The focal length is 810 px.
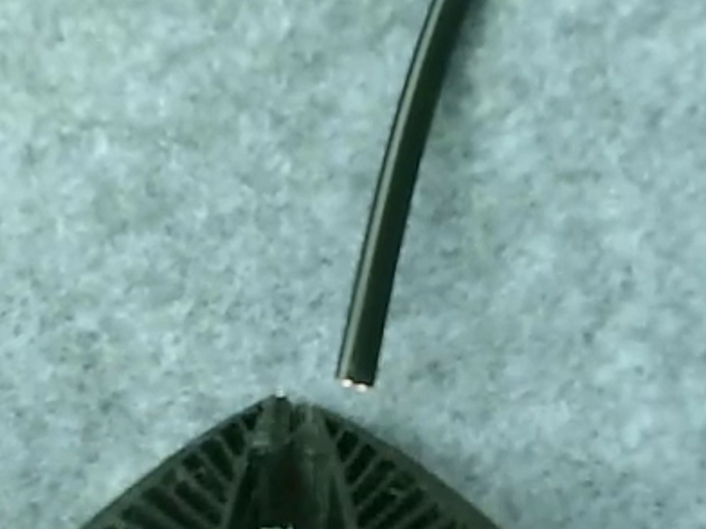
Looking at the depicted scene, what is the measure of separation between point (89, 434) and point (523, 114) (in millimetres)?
83

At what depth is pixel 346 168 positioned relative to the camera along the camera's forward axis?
12.1cm

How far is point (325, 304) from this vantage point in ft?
0.405

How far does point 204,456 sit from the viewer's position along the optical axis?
0.107m

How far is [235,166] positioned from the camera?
12.2 centimetres

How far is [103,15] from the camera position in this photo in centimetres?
12.1

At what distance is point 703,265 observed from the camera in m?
0.120

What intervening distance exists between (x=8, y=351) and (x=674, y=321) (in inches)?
4.01

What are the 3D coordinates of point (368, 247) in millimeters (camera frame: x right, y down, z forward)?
(2, -2, 113)

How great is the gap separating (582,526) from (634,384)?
2.4cm

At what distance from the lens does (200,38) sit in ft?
0.396

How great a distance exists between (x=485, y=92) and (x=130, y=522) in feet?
0.249

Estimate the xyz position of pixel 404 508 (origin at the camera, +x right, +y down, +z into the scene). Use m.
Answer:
(0.006, 0.031, 0.102)

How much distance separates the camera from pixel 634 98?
0.386 feet

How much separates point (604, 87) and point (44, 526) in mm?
109

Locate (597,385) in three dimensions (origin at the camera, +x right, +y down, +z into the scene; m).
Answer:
(0.037, 0.018, 0.123)

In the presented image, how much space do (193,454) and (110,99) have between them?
0.054 m

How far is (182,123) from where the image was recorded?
122 millimetres
